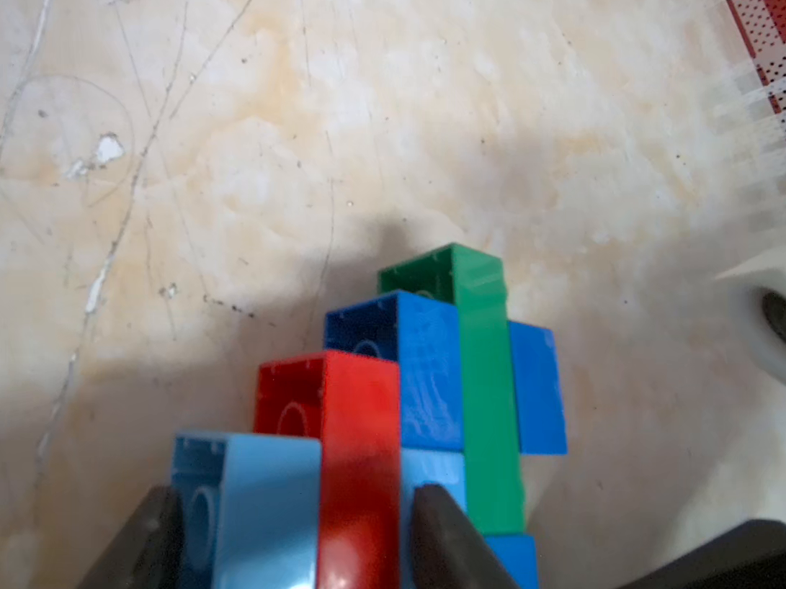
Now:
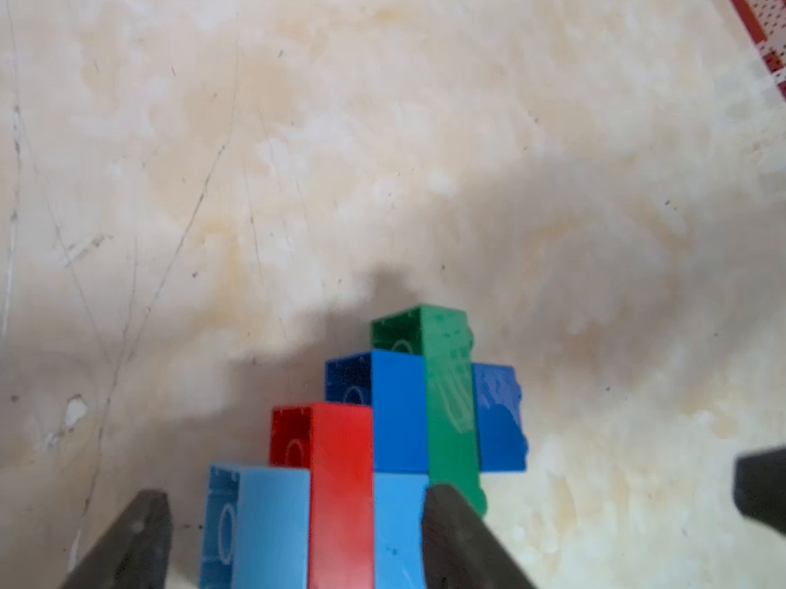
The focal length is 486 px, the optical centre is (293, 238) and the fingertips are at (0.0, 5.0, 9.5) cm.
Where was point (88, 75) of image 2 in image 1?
out of view
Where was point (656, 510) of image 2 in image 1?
[665, 425]
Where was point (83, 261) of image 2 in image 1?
[129, 6]
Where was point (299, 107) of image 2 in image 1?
out of view
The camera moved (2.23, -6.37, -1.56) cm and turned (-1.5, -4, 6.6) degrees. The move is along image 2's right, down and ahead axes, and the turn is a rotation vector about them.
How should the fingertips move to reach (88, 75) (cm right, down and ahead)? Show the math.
In image 1: out of view, so can't triangulate
Depth ~ 16.5 cm
Right of the camera ~ -7.0 cm
Down from the camera ~ -5.2 cm
Offset = (right, down, depth) - fingertips = (-7.0, -5.2, 16.5) - (0.0, 5.0, 9.5) = (-7.0, -10.2, 7.0) cm
Between the fingers? no
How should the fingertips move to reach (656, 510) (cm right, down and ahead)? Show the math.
In image 1: (665, 425)
Lens distortion: small
Without the rotation = (665, 425) rotated by (1.5, 4, -6.6) degrees = (738, 373)
Disparity in y = 373 - 510 = -137 px
Pixels from centre = 373 - 238 = 135 px
Depth = (focal length * move down - pixels from centre * move ahead) / disparity = (486 * (-6.37) - 135 * (-1.56)) / (-137) = (-3095.82 - (-210.6)) / (-137) = -2885.22 / (-137) = 21.1 cm
Right of the camera ~ 15.8 cm
Down from the camera ~ 11.1 cm
Offset = (right, down, depth) - fingertips = (15.8, 11.1, 21.1) - (0.0, 5.0, 9.5) = (15.8, 6.1, 11.6) cm
Between the fingers? no
